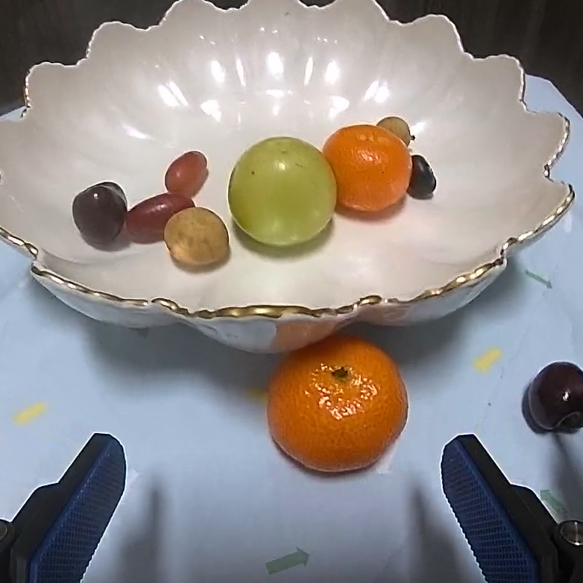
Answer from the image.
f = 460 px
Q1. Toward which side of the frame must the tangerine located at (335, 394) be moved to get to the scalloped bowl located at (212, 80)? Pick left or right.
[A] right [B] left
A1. B

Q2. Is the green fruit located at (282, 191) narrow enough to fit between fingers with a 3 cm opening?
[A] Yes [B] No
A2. B

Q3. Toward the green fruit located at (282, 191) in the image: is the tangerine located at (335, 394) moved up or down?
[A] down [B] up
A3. B

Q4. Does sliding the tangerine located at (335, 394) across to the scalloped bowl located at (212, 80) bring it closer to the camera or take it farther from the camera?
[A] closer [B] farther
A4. B

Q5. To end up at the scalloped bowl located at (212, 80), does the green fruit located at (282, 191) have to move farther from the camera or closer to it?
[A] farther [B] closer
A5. A

